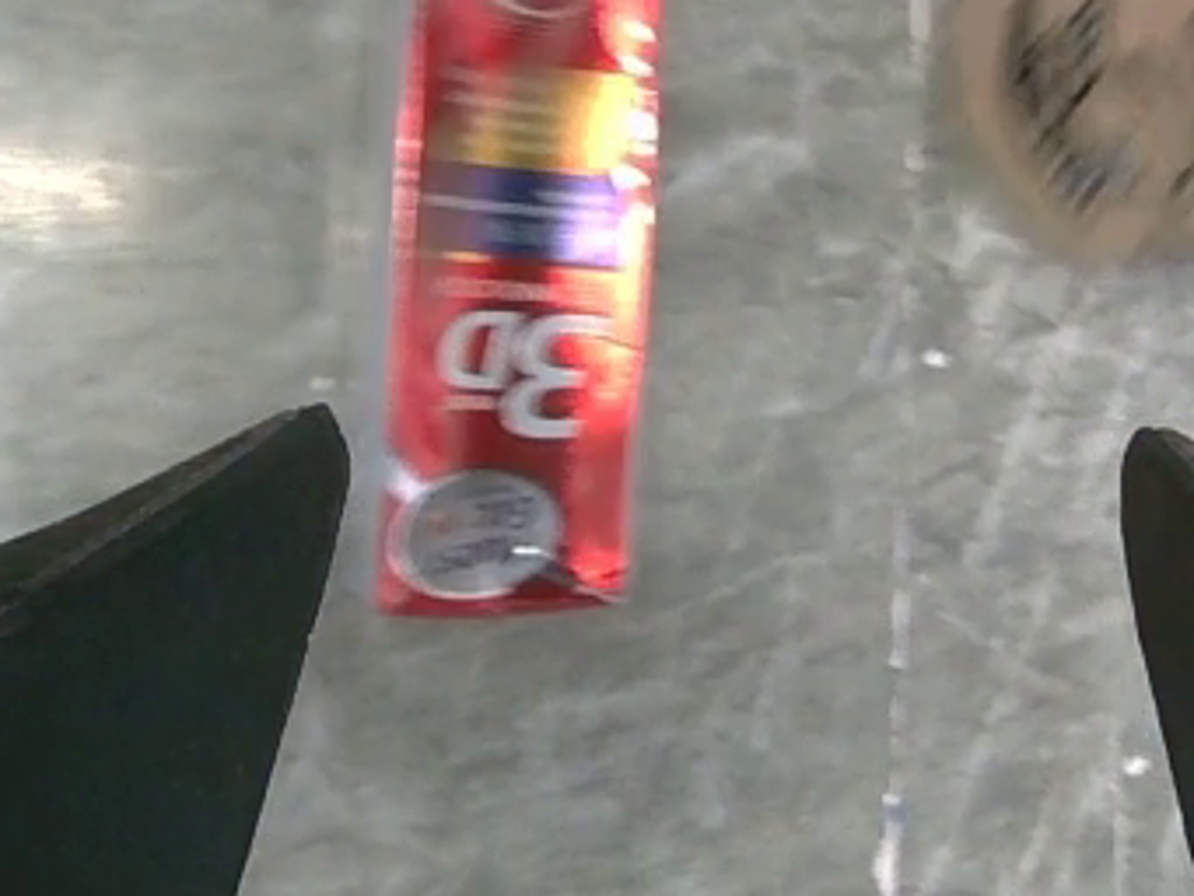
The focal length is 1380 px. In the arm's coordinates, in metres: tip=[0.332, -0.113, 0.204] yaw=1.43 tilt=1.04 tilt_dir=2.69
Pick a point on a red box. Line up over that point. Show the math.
Red box: at (523, 159)
Where the gripper would land: (417, 427)
Error right in the image ≈ 0.020 m
Error up in the image ≈ 0.057 m
Image right, in the arm's axes = (cos(yaw), sin(yaw)) = (cos(1.43), sin(1.43)) = (0.140, 0.990)
Image up, in the arm's axes = (-sin(yaw), cos(yaw)) = (-0.990, 0.140)
Move = error right * image right + error up * image up = 0.020 * (0.140, 0.990) + 0.057 * (-0.990, 0.140) = (-0.054, 0.028) m
Goal = tip + move = (0.332, -0.113) + (-0.054, 0.028) = (0.278, -0.085) m
Length of the move = sqrt((-0.054)^2 + 0.028^2) = 0.061 m
Lined up to begin with (within 0.02 m)? 0.061 >= 0.02, so no
